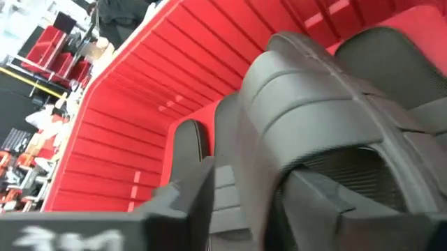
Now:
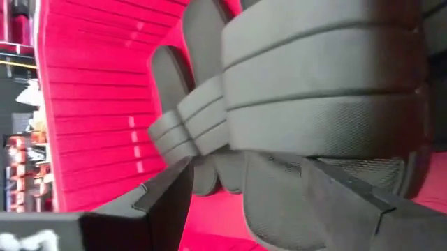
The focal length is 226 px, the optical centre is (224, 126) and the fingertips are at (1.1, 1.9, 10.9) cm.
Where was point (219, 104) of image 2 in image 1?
[231, 190]
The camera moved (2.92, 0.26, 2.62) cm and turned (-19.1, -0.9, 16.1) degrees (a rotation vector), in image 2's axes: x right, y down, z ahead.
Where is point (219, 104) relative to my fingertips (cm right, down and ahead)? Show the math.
Same point in image 1: (231, 190)
Lens distortion: small
Corrected for the turn = (231, 190) rotated by (19.1, 0.9, -16.1) degrees = (241, 109)
Parallax in x = 241 − 219 = 22 px
Pixels from centre = 241 − 224 = 17 px
Depth = (focal length × move right − pixels from centre × move ahead) / parallax = (226 × 2.92 − 17 × 2.62) / 22 = (659.92 − 44.54) / 22 = 615.38 / 22 = 28.0 cm
Right of the camera = (x − centre x) × depth / focal length = (219 − 224) × 28.0 / 226 = -0.6 cm
Down from the camera = (y − centre y) × depth / focal length = (104 − 126) × 28.0 / 226 = -2.7 cm
Offset = (right, down, depth) − fingertips = (-0.6, -2.7, 28.0) − (1.1, 1.9, 10.9) = (-1.7, -4.6, 17.1) cm
Between the fingers? no
